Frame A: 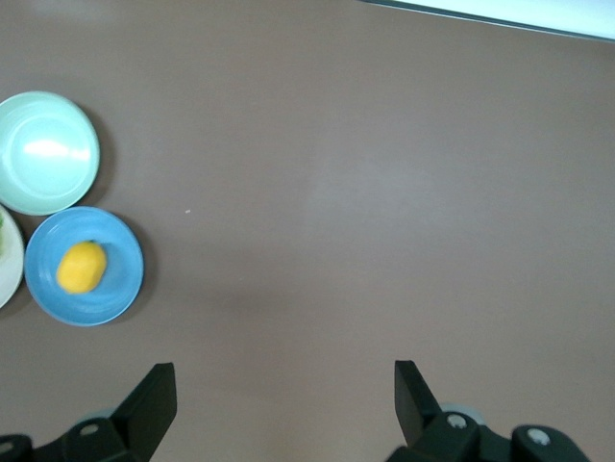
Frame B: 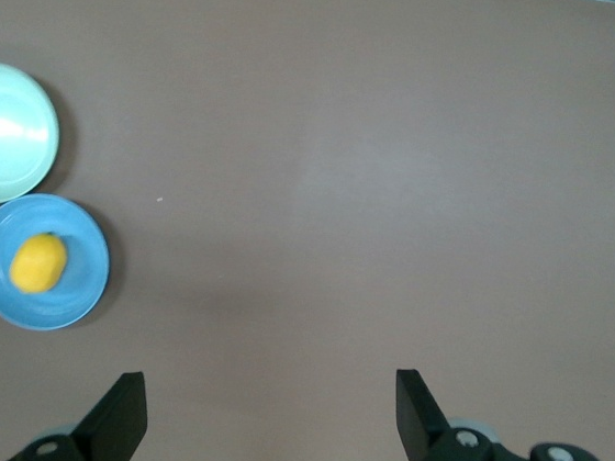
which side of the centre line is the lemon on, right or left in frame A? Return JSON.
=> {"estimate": "left"}
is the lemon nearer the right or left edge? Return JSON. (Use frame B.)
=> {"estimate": "left"}
